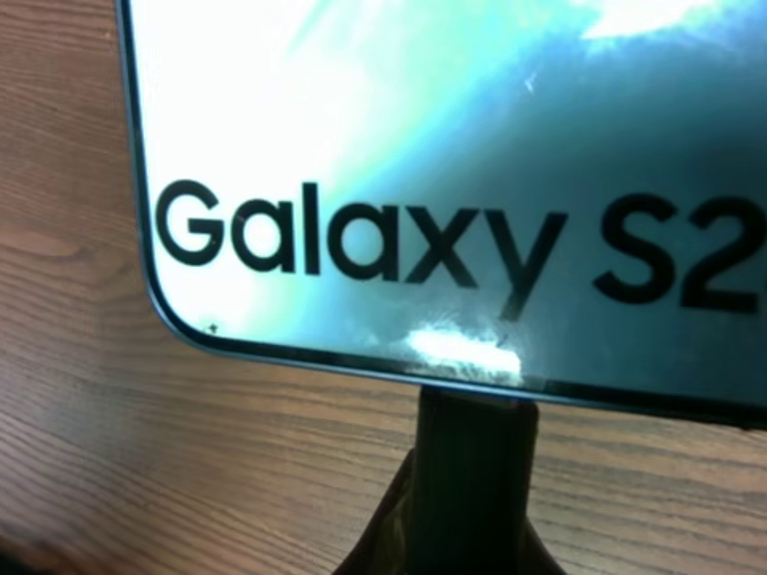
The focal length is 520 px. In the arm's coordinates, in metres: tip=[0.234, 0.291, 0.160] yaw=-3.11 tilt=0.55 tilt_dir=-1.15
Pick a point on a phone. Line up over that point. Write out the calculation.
Phone: pixel (614, 205)
Going straight down, the gripper lands at: (539, 380)
Error right in the image ~ 0.024 m
Error up in the image ~ 0.038 m
Image right, in the arm's axes = (cos(yaw), sin(yaw)) = (cos(-3.11), sin(-3.11)) = (-1.000, -0.032)
Image up, in the arm's axes = (-sin(yaw), cos(yaw)) = (0.032, -1.000)
Move = error right * image right + error up * image up = 0.024 * (-1.000, -0.032) + 0.038 * (0.032, -1.000) = (-0.023, -0.039) m
Target = tip + move = (0.234, 0.291) + (-0.023, -0.039) = (0.211, 0.252) m
Length of the move = sqrt((-0.023)**2 + (-0.039)**2) = 0.045 m
Lined up to begin with (within 0.02 m)? 0.045 >= 0.02, so no
